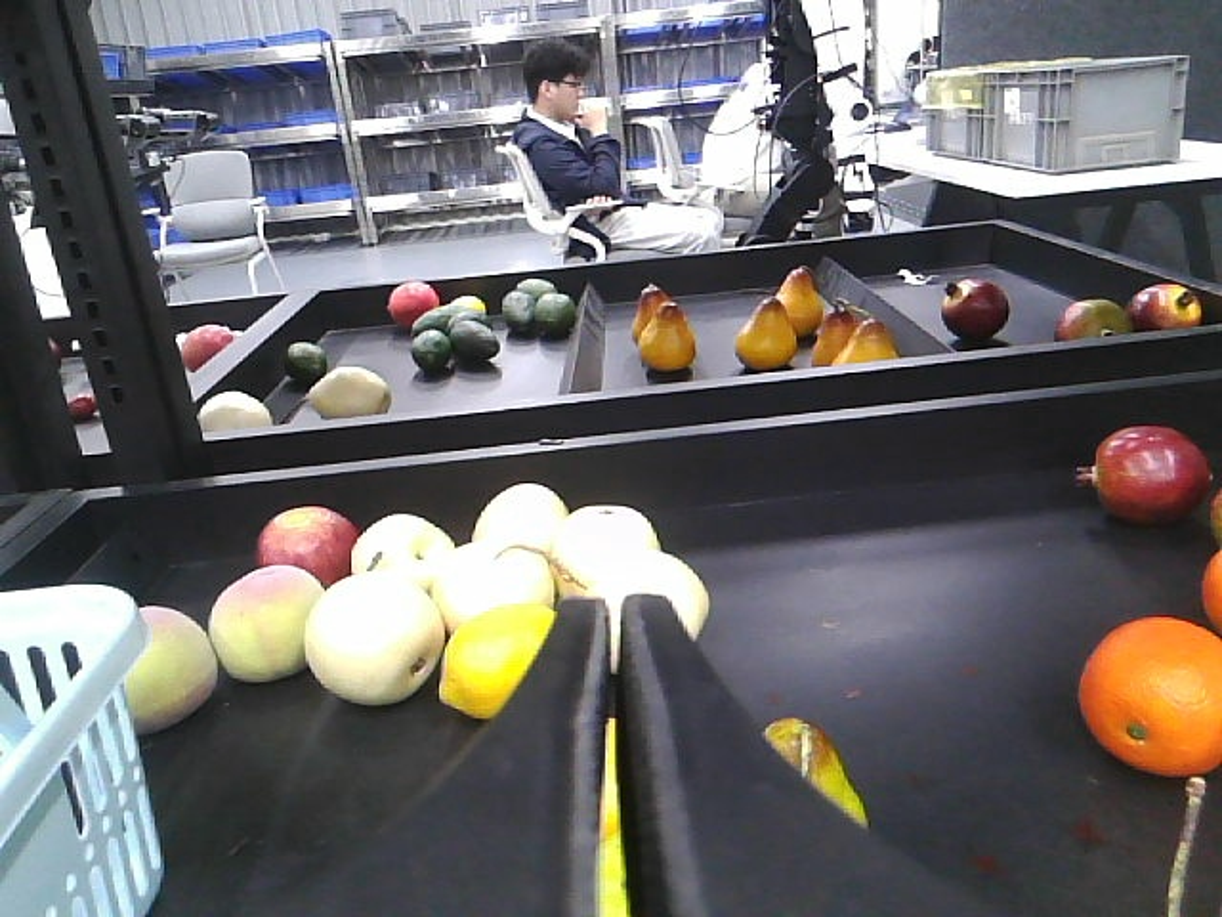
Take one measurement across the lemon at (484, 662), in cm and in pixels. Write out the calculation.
True size ≈ 7.1 cm
Endpoints: (458, 709), (518, 603)
Size in the image = √((518 − 458)² + (709 − 603)²) = 122 px
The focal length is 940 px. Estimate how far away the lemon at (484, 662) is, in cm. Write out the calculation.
Depth = focal length × true size ÷ size in the image = 940 × 7.1 ÷ 122 = 54.7 cm
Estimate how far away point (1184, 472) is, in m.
0.701
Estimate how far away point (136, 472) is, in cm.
84.4
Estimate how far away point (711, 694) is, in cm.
9.2
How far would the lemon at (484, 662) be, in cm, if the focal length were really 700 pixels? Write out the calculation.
Depth = focal length × true size ÷ size in the image = 700 × 7.1 ÷ 122 = 40.7 cm
